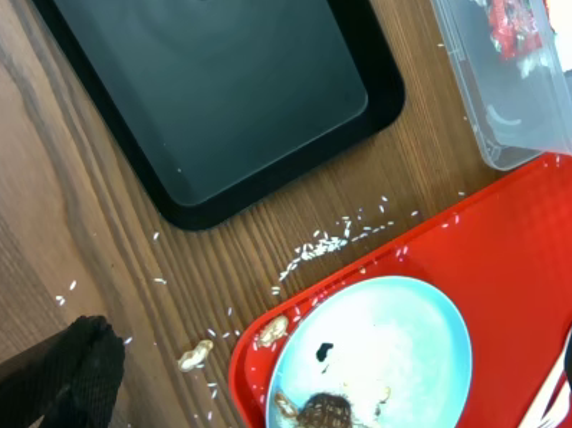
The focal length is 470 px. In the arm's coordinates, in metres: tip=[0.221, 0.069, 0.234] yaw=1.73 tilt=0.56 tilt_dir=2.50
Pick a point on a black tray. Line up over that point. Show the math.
Black tray: pixel (201, 46)
Going straight down, the gripper lands at: (194, 198)
Offset right in the image ≈ 0.006 m
Offset up in the image ≈ 0.104 m
Image right, in the arm's axes = (cos(yaw), sin(yaw)) = (cos(1.73), sin(1.73)) = (-0.159, 0.987)
Image up, in the arm's axes = (-sin(yaw), cos(yaw)) = (-0.987, -0.159)
Move = offset right × image right + offset up × image up = 0.006 × (-0.159, 0.987) + 0.104 × (-0.987, -0.159) = (-0.104, -0.011) m
Target = tip + move = (0.221, 0.069) + (-0.104, -0.011) = (0.117, 0.058) m
Distance to move = √((-0.104)² + (-0.011)²) = 0.105 m
Lined up before moving (within 0.02 m)? 0.105 ≥ 0.02, so no
